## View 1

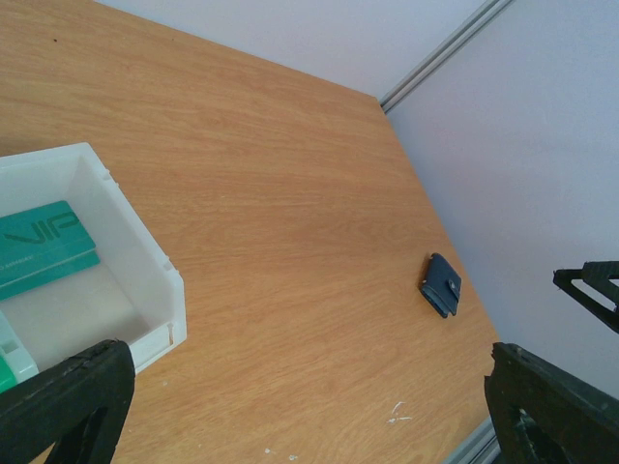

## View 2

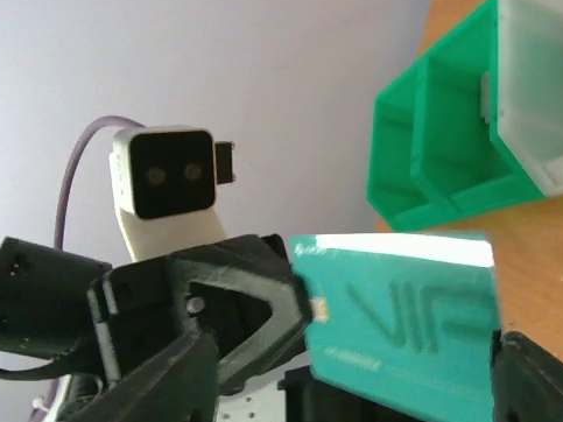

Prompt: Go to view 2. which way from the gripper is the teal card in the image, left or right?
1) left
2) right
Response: 2

